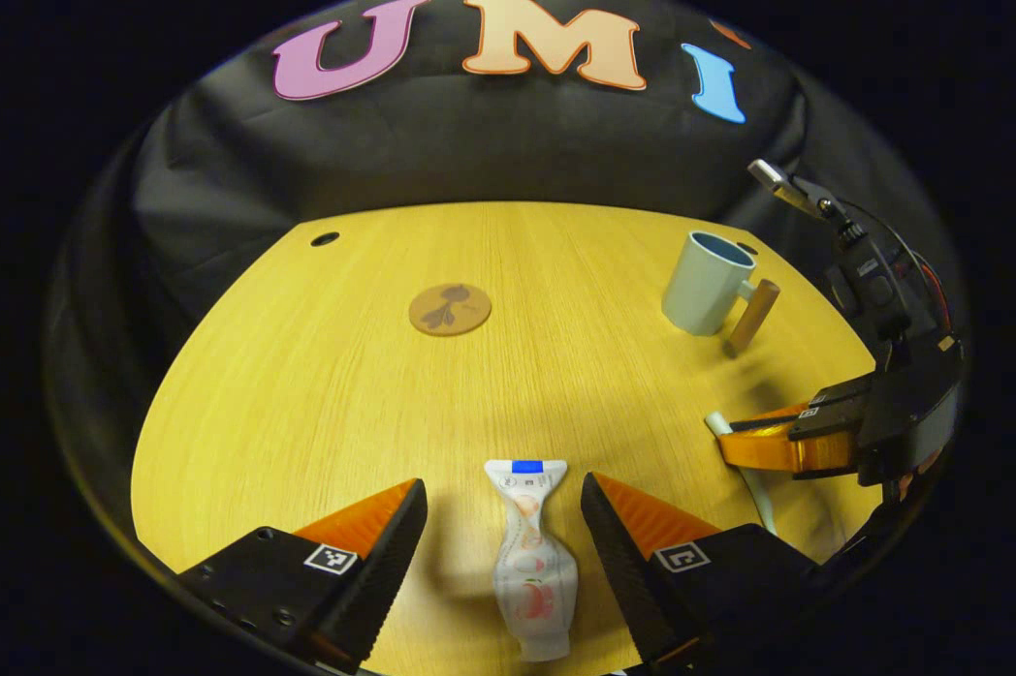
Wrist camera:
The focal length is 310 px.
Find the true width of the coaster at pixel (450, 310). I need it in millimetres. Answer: 77
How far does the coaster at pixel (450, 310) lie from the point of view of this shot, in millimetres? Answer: 280
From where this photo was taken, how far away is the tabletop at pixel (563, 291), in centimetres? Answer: 30.9
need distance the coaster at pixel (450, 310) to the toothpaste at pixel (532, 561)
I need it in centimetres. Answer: 23.6
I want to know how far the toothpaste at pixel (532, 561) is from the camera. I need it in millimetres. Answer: 121
